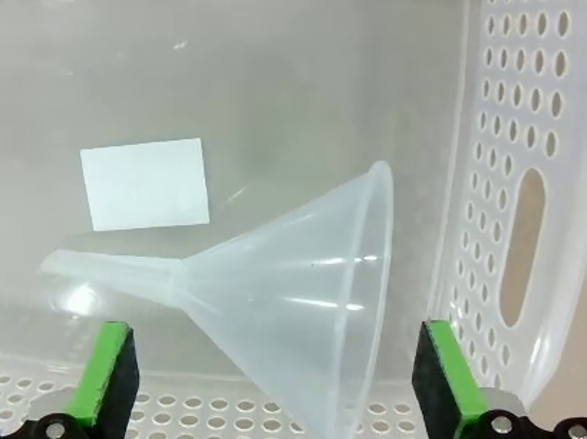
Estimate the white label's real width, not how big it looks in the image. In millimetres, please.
35

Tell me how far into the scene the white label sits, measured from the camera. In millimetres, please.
211

